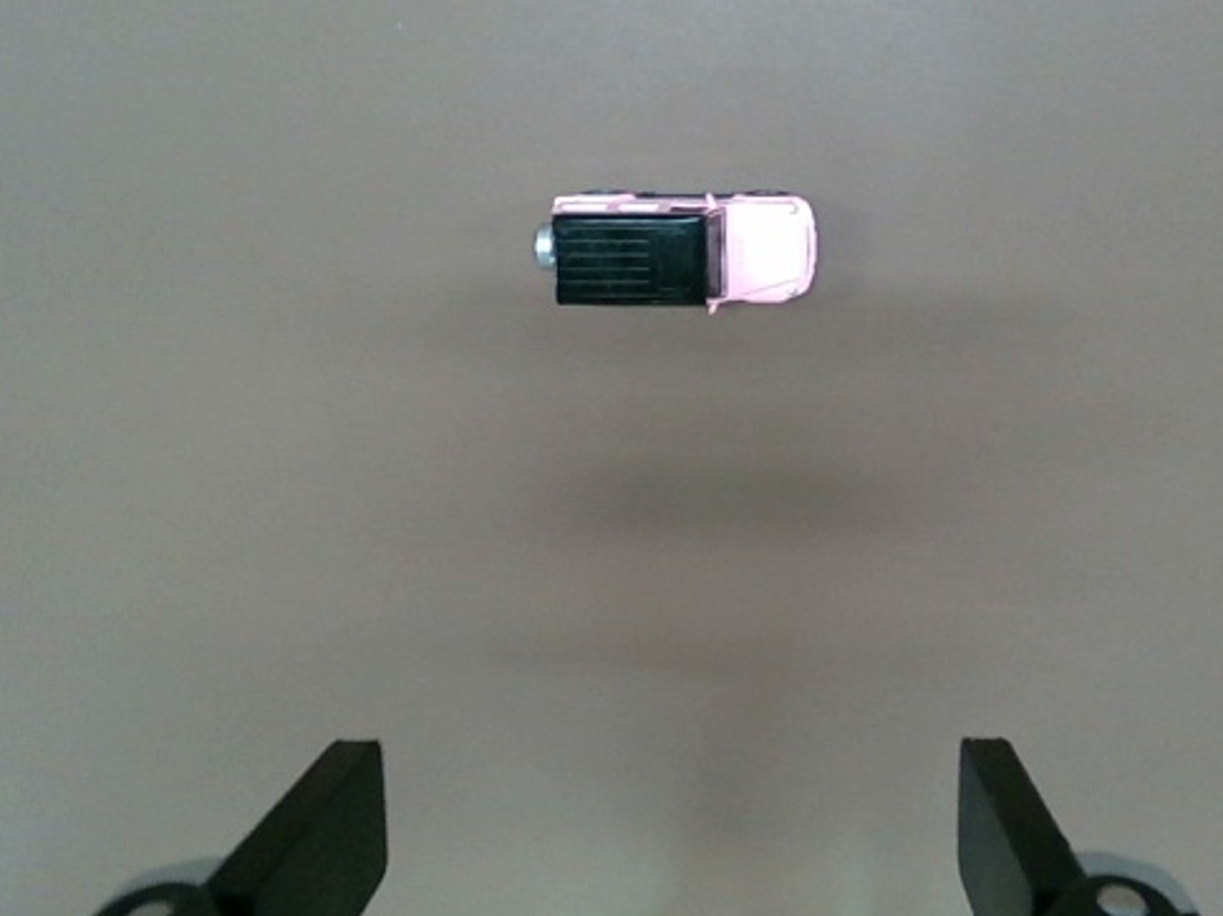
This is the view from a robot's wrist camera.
I need the length of the little car. Answer in a sentence.
At full length, the little car measures close to 13.2 centimetres.
How wide should I open the fingers to get around the little car? Answer in a sentence.
The little car measures 5.2 centimetres across.
